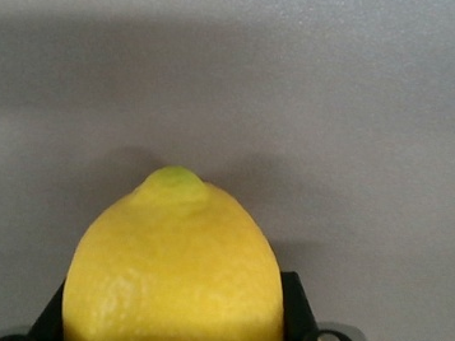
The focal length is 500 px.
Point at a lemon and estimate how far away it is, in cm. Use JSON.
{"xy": [173, 303], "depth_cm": 12.1}
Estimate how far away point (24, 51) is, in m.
0.162
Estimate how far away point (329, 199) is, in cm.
17.2
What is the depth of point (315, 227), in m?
0.174
